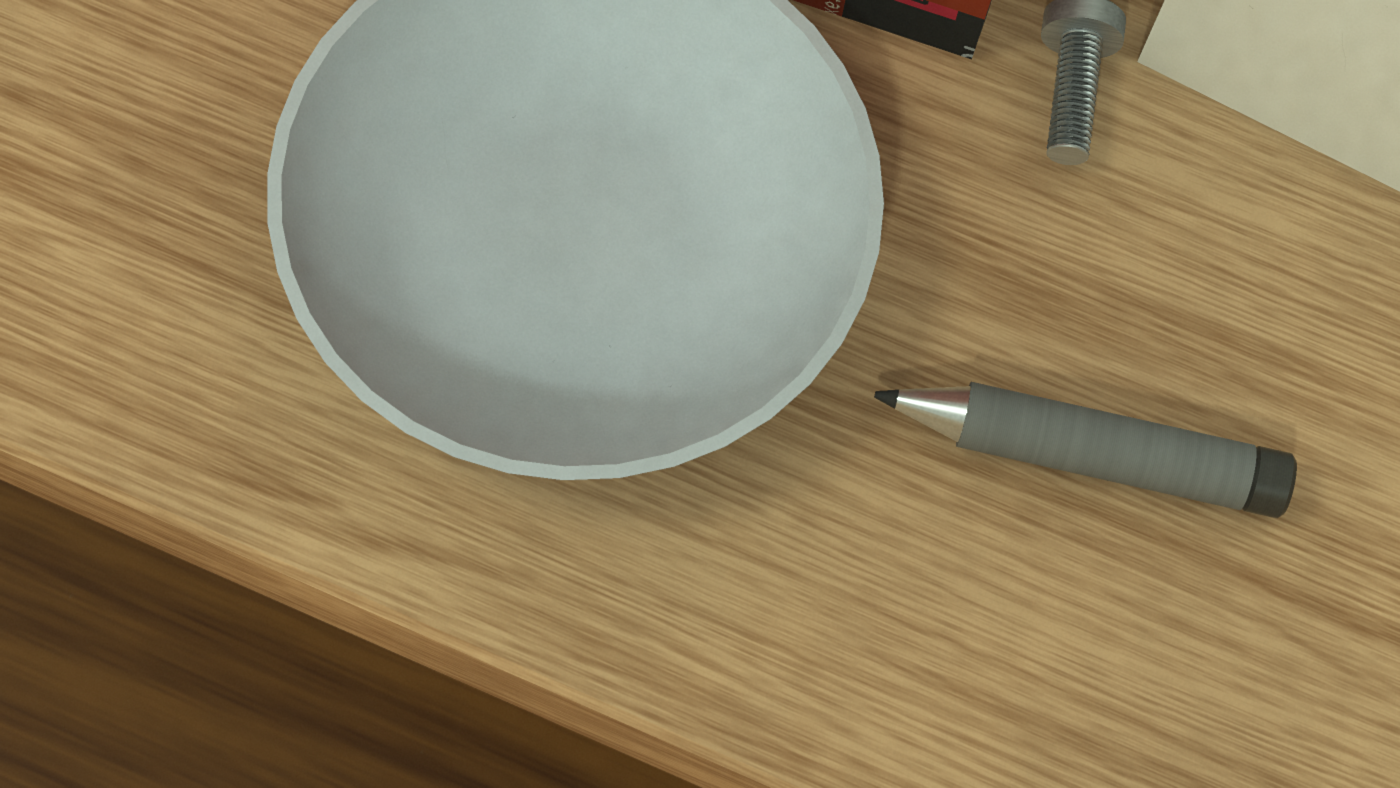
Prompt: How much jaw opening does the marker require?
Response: Somewhere near 0.6 inches.

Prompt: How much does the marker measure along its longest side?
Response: Around 3.6 inches long.

